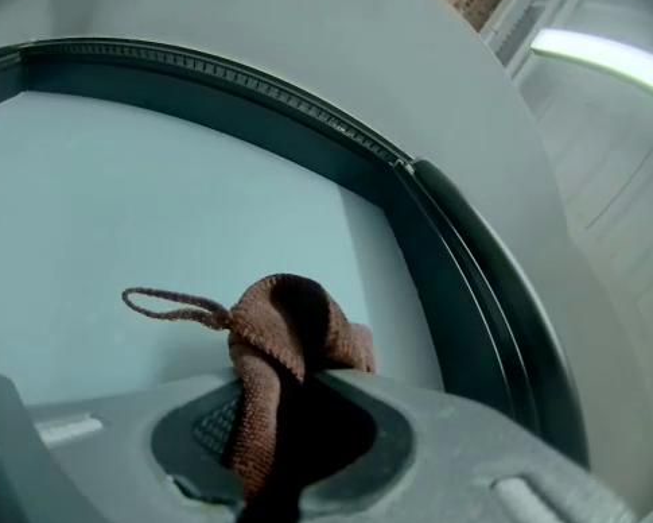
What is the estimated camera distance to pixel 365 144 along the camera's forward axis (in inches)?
11.53

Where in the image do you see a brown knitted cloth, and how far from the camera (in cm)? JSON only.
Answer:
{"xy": [279, 317], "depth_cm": 9.7}

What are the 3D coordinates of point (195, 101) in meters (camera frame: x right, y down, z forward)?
(-0.173, -0.227, 0.202)

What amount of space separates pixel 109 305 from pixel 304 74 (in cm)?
40.1

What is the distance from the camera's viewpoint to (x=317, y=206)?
0.244 m

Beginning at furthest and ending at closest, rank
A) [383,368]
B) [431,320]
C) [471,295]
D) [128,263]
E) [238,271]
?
1. [431,320]
2. [471,295]
3. [383,368]
4. [238,271]
5. [128,263]

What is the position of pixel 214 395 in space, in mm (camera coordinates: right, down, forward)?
(-39, 50, 60)

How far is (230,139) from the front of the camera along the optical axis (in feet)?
0.797

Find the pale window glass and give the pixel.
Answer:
(59,212)

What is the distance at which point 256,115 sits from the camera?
0.238 meters

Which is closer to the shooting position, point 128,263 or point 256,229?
point 128,263

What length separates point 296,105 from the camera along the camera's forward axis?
0.782 feet

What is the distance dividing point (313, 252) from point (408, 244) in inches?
6.44

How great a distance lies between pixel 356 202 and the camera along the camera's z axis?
32.2cm

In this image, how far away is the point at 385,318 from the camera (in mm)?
191

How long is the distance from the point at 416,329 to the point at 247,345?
0.607 ft

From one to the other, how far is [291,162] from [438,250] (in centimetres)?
23.9

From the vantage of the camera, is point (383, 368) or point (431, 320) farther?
point (431, 320)

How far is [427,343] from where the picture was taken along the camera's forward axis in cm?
20.7
